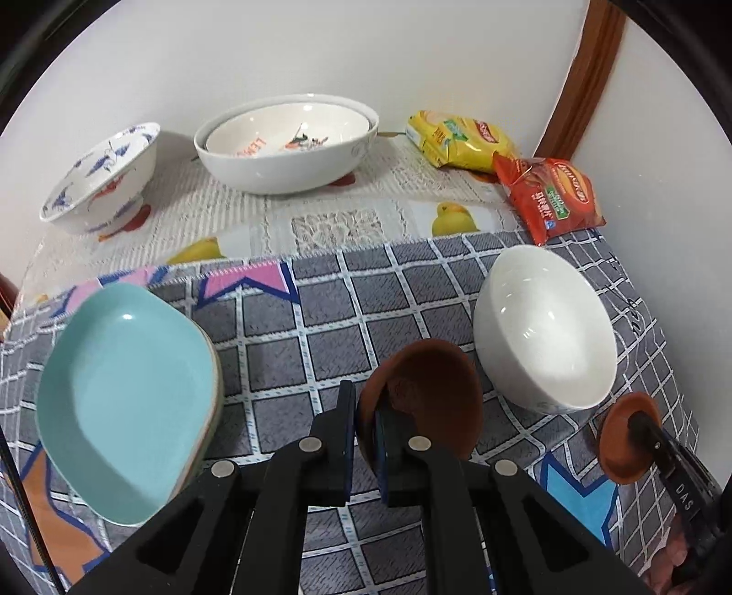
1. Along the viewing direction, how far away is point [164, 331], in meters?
~0.15 m.
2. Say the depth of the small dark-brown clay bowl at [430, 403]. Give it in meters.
~0.13 m.
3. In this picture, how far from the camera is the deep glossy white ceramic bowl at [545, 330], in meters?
~0.19 m.
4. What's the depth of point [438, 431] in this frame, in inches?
~5 in.
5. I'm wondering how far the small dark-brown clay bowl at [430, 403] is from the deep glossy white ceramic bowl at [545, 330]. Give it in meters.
~0.13 m.
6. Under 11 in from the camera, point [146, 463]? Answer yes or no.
Yes.
